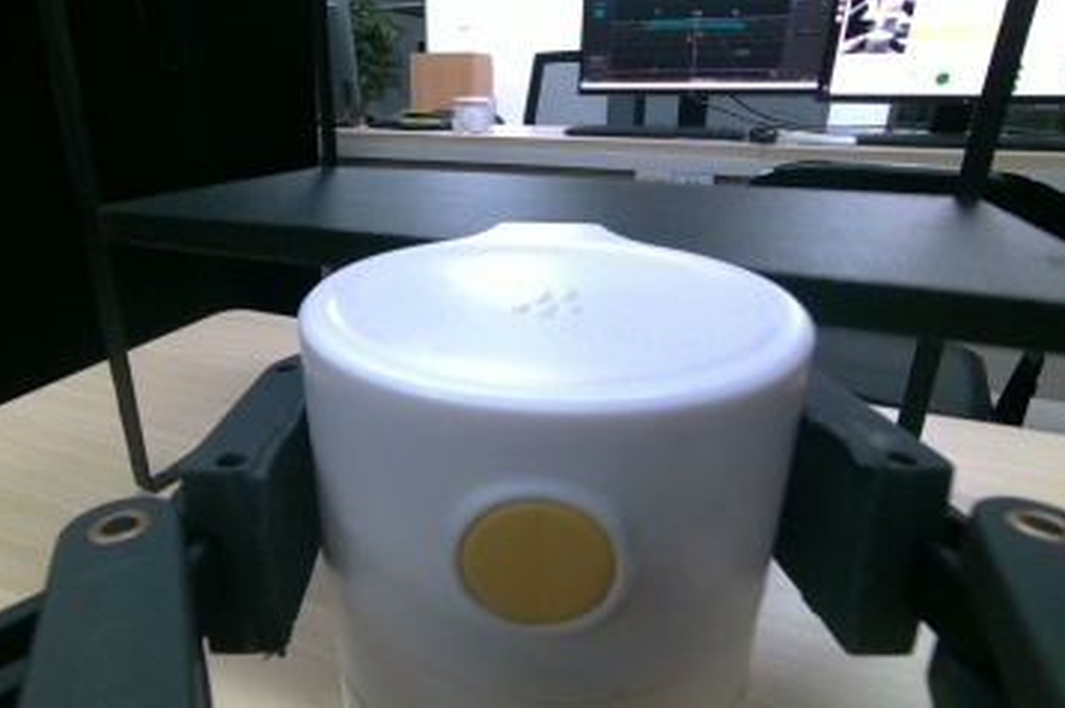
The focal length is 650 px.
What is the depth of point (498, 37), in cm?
399.8
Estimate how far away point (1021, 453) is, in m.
0.418
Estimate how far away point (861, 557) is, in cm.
7.3
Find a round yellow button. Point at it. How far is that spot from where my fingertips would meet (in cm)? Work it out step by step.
Where the fingertips would meet: at (524, 400), depth ≈ 11.2 cm
Round yellow button: at (536, 563), depth ≈ 6.4 cm
Ahead = object depth - fingertip depth = 6.4 - 11.2 = -4.8 cm
Right of the fingertips ≈ -0.3 cm
Down from the fingertips ≈ 1.3 cm
Total distance = √(ahead² + right² + down²) = √((-4.8)² + (-0.3)² + 1.3²) = 5.0 cm
